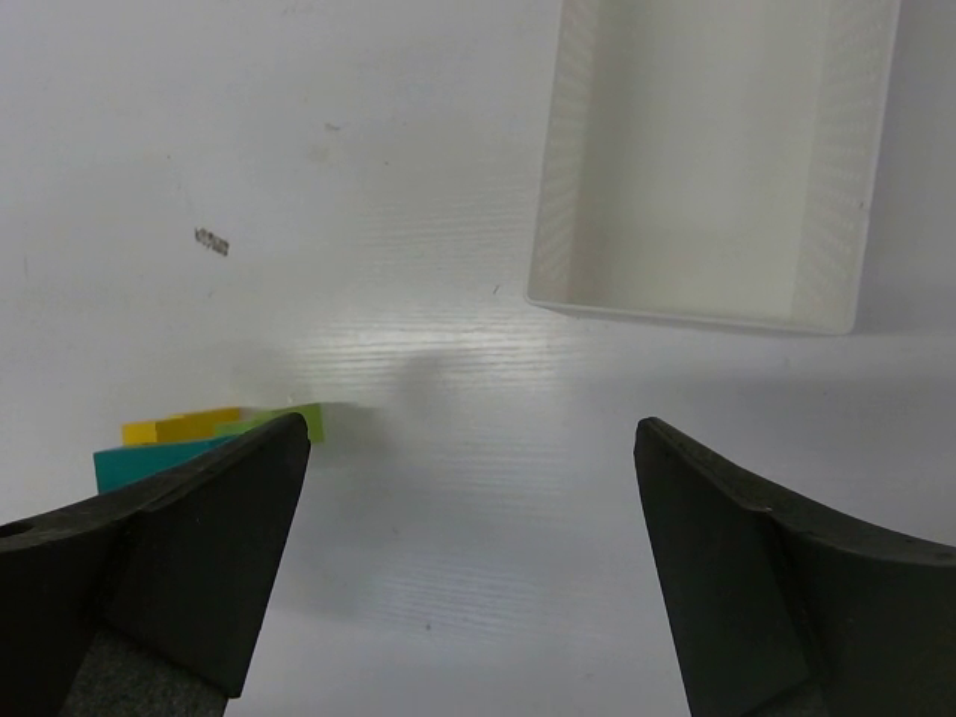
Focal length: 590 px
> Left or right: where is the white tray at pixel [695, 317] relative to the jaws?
It's right for the white tray at pixel [695, 317].
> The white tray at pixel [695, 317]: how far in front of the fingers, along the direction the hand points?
5.1 inches more.
